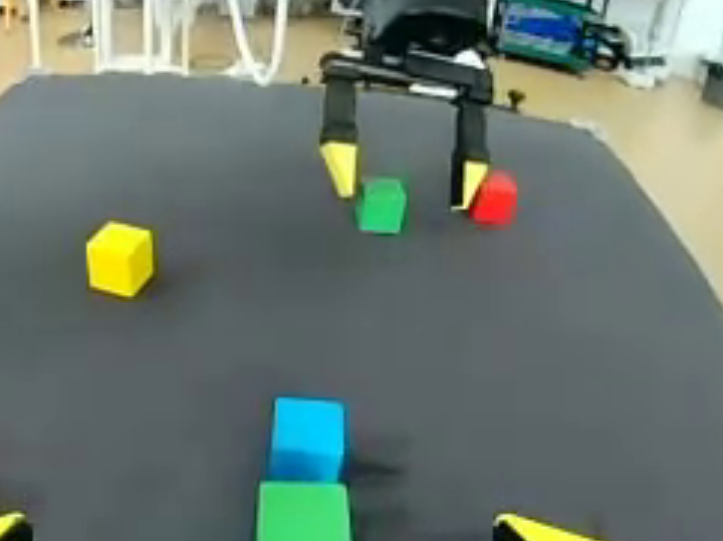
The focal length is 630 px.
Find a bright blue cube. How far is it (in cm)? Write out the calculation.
Pixel: (309, 428)
Endpoints: (274, 438), (345, 443)
Apparent span = sqrt((345 - 274)^2 + (443 - 438)^2) = 71 px
True span: about 3.0 cm
Depth = focal length * true span / apparent span = 630 * 3.0 / 71 = 26.6 cm
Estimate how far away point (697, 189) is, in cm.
239.4
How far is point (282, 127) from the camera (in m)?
0.580
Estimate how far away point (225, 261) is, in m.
0.409
